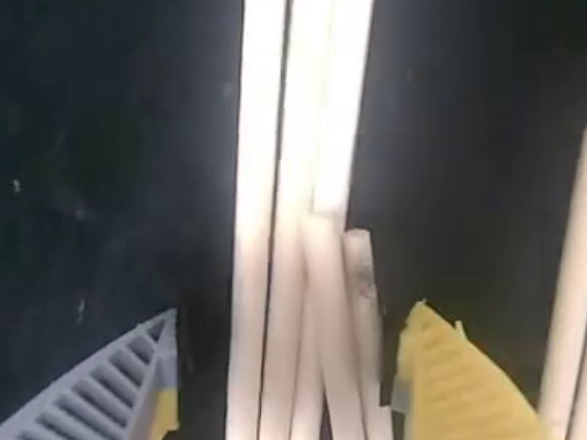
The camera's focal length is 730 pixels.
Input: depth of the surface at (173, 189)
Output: approx. 127 mm
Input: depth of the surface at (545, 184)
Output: approx. 134 mm
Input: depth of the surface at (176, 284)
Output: approx. 133 mm
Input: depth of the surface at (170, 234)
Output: approx. 130 mm
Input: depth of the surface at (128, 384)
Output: approx. 105 mm
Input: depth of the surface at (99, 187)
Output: approx. 125 mm
